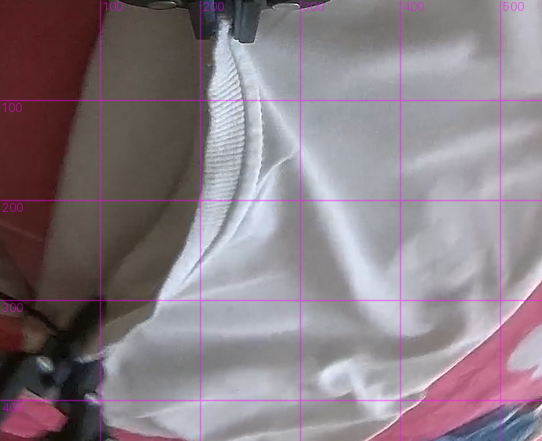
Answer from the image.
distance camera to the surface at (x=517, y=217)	9.8 inches.
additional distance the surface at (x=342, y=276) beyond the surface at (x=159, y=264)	1.6 inches.
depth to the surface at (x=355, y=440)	15.2 inches.
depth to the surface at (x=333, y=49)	6.4 inches.
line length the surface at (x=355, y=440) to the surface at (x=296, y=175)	11.4 inches.
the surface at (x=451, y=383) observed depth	17.3 inches.
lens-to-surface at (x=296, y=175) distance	7.8 inches.
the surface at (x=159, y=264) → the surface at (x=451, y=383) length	14.2 inches.
